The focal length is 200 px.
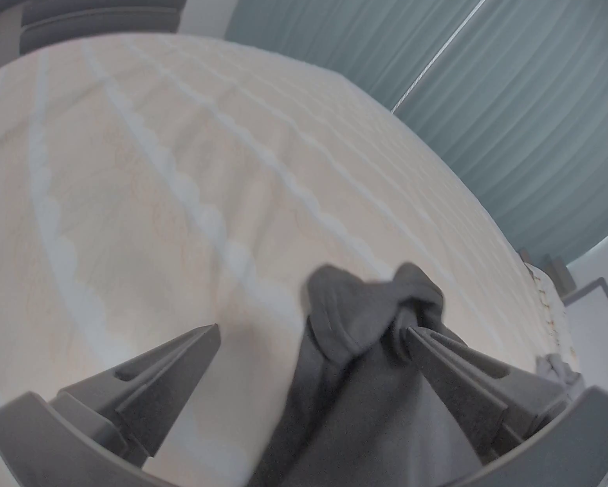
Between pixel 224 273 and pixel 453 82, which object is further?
pixel 453 82

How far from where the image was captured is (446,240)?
9.66 inches

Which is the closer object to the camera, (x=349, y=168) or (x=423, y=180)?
(x=349, y=168)

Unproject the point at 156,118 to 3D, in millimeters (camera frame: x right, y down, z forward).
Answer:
(-120, -98, 123)

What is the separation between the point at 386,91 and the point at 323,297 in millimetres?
1366

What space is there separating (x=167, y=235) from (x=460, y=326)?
249 millimetres

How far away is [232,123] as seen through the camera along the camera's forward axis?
0.162m

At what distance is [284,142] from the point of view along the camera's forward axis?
0.596 feet

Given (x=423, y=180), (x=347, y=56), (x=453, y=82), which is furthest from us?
(x=347, y=56)

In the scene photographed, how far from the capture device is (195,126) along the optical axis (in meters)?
0.138

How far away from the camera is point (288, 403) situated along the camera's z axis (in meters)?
0.075

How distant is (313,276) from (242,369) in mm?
62

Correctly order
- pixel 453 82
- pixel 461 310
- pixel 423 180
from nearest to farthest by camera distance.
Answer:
1. pixel 461 310
2. pixel 423 180
3. pixel 453 82

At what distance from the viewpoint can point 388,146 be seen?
1.176ft

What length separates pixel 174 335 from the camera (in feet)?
0.237

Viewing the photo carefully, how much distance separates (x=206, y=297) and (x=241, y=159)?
10.5 centimetres

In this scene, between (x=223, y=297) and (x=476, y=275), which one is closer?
(x=223, y=297)

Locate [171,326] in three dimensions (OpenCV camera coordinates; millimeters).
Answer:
(-55, 35, 73)

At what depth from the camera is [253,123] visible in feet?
0.582

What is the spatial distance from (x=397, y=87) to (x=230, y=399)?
1425mm

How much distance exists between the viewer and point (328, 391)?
84 millimetres

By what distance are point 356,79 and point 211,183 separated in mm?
1390

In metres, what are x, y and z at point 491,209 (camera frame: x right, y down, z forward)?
(1.197, -0.200, 0.987)
